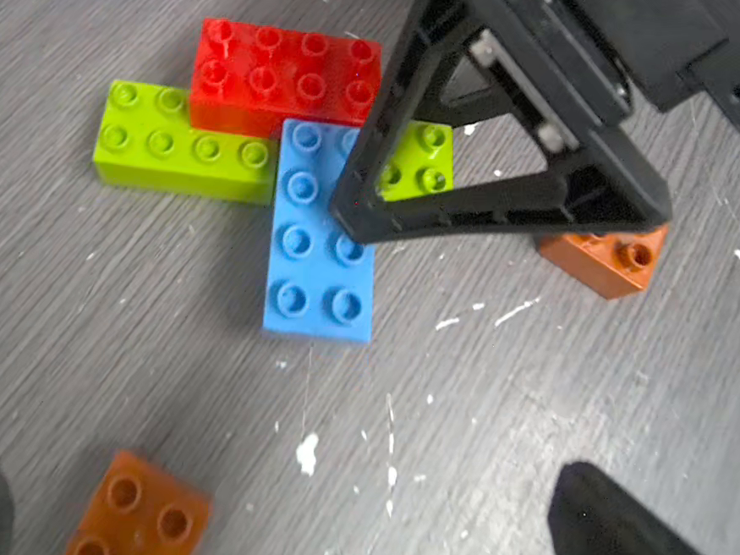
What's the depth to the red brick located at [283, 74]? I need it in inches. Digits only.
7
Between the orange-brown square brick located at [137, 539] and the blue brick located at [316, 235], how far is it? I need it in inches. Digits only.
4
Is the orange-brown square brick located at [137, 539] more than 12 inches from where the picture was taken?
No.
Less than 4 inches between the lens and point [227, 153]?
No.
